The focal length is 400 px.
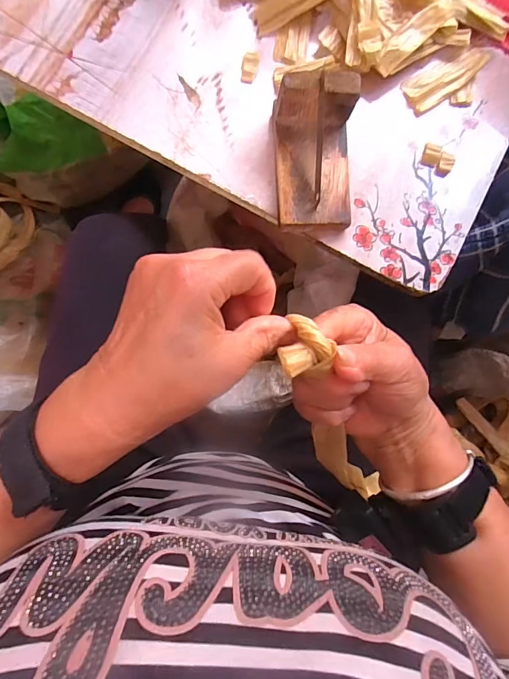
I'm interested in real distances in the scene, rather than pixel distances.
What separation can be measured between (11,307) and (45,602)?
51.7cm

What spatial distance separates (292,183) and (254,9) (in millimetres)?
172

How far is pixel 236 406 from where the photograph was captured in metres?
0.456

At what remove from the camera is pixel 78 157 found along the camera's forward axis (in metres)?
0.676

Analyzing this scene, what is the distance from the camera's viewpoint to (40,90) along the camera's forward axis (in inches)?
13.51

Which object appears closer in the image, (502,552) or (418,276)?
(502,552)

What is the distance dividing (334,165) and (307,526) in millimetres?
288

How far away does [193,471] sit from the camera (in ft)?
1.090

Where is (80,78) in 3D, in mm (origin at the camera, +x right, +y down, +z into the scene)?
(-150, -224, 347)

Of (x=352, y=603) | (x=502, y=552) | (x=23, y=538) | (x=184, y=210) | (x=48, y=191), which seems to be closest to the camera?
(x=352, y=603)

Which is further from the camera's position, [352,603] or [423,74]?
[423,74]

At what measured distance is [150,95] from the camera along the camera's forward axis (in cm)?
35.1

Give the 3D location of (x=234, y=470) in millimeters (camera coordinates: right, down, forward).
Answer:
(-17, 114, 352)

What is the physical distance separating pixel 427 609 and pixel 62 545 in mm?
178

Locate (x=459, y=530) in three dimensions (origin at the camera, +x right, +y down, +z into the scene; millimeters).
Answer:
(135, 126, 265)

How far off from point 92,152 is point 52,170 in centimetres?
7.6

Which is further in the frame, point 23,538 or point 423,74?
point 423,74

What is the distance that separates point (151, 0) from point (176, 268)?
1.061 feet

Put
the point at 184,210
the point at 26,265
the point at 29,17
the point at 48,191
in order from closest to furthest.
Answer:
the point at 29,17, the point at 184,210, the point at 26,265, the point at 48,191

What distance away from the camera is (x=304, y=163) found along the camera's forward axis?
340mm

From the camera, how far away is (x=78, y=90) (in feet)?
1.132

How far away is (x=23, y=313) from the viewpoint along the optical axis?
1.904 feet

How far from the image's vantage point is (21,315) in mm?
579
